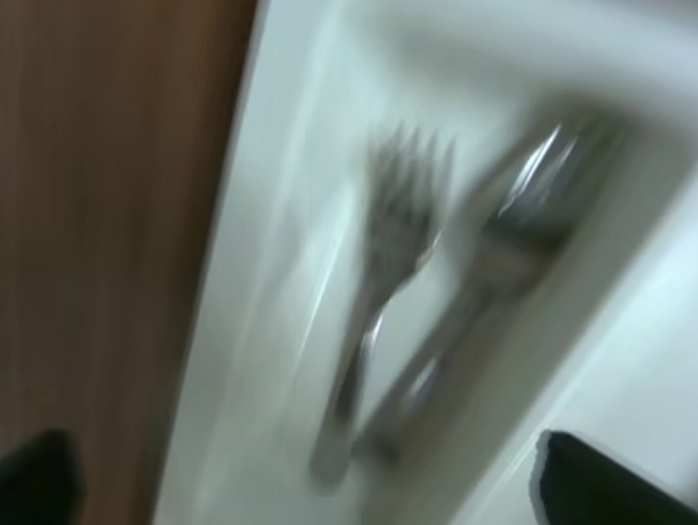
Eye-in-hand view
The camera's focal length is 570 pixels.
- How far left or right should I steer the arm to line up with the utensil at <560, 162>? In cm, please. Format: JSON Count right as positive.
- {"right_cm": 8.3}
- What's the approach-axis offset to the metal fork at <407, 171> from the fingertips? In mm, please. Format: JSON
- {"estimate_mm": 123}
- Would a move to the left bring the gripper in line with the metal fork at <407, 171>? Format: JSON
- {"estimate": false}
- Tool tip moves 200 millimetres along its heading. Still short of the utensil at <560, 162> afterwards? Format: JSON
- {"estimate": false}
